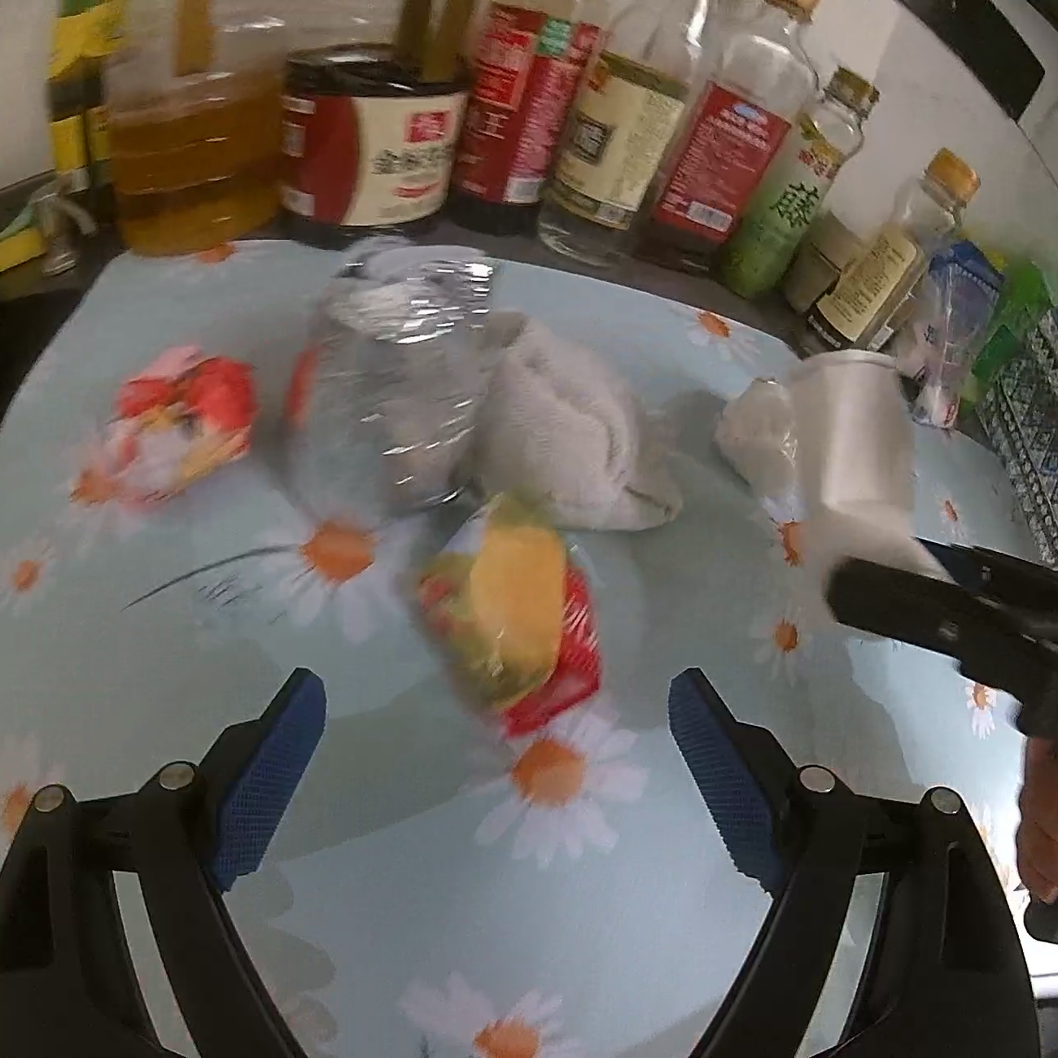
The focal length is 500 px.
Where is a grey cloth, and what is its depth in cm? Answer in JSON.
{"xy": [570, 439], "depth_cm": 14.7}
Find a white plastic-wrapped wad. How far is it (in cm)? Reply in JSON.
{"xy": [754, 426], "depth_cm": 19.1}
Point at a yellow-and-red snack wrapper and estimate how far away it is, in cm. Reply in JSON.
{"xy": [515, 626], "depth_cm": 14.3}
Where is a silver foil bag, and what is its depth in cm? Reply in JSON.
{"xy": [402, 391], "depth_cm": 11.7}
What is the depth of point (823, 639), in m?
0.189
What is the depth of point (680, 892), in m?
0.131
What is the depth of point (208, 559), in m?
0.148
